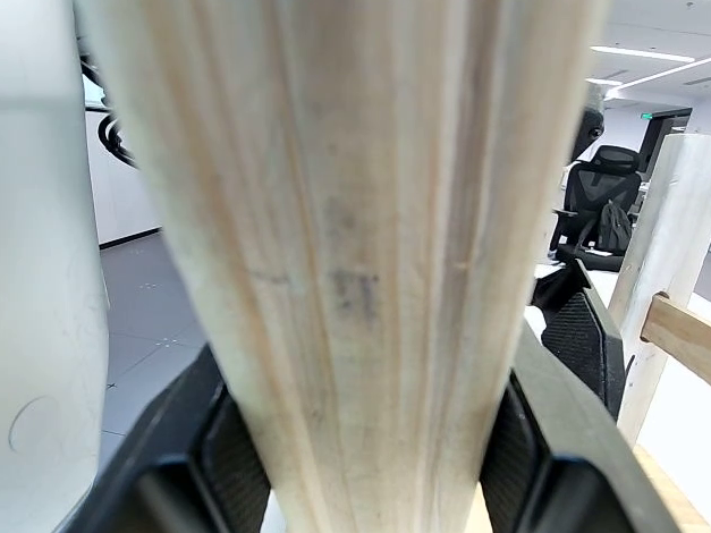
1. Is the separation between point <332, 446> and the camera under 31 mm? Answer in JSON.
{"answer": false}
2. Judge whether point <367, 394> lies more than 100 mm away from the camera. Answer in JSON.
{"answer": false}
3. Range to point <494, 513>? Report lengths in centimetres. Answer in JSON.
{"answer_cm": 7}
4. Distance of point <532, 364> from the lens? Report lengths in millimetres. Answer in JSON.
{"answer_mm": 63}
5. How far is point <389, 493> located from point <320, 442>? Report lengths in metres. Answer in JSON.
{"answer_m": 0.02}
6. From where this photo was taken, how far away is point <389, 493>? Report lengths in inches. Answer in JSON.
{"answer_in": 3}
